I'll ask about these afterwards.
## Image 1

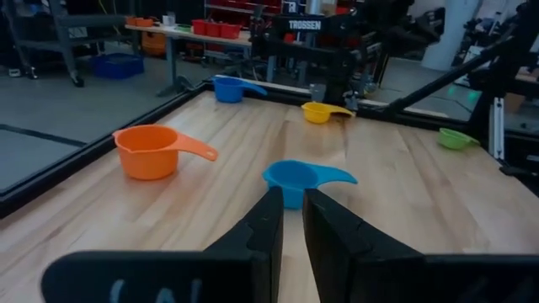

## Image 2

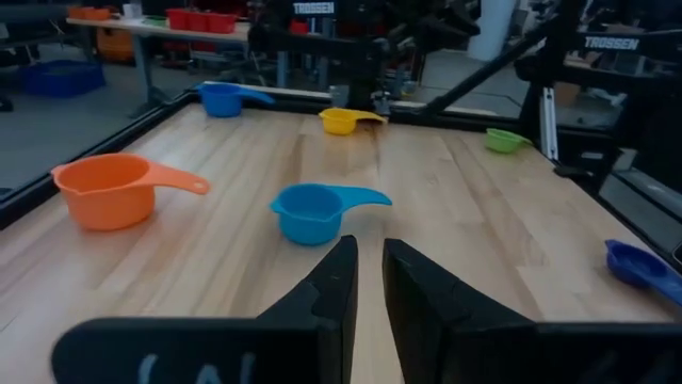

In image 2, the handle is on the left.
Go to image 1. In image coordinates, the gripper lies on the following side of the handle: right.
